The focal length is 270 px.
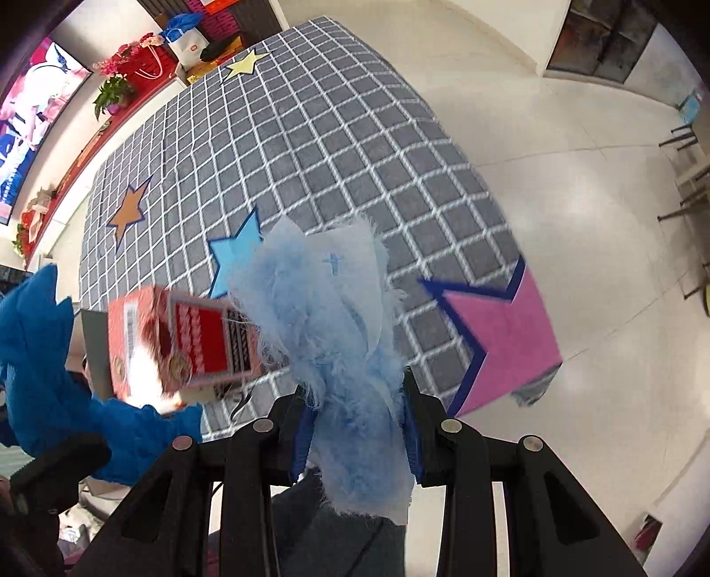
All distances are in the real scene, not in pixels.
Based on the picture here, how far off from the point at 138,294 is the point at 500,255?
0.330 metres

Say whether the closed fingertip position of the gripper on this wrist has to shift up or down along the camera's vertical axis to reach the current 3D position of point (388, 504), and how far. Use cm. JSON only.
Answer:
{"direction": "down", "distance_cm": 5.0}

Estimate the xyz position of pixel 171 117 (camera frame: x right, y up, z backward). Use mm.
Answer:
(-413, 411, -392)

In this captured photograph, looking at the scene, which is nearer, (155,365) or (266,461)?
(266,461)

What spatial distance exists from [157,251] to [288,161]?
24.8 centimetres

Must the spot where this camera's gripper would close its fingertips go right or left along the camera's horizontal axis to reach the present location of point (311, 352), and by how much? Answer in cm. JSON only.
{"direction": "left", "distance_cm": 1.9}

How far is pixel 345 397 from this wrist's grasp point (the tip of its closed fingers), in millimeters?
31

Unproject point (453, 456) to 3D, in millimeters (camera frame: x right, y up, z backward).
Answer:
(28, -45, -68)

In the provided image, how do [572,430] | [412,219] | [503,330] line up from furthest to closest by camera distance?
1. [572,430]
2. [412,219]
3. [503,330]

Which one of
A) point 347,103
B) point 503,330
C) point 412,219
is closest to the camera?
point 503,330

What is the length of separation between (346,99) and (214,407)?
1.485 feet

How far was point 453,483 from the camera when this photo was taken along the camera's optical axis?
5.8cm

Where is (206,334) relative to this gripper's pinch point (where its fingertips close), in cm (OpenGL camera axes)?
(-13.0, 1.0, -7.7)

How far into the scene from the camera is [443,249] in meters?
0.268

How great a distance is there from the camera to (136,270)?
346mm

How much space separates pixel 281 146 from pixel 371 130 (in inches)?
4.87

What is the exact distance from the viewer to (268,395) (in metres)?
0.282

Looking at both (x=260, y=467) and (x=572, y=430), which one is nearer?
(x=260, y=467)

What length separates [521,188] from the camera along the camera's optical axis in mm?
524

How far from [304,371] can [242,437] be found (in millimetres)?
36

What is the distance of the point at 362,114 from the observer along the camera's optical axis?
0.994 feet

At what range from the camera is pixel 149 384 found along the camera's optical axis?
0.145 m

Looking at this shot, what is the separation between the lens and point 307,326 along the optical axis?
0.100 meters

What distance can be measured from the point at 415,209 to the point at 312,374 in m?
0.233

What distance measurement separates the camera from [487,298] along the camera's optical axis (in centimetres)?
25.4

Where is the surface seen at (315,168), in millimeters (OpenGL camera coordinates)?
(-53, 167, -308)

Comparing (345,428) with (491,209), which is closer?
(345,428)
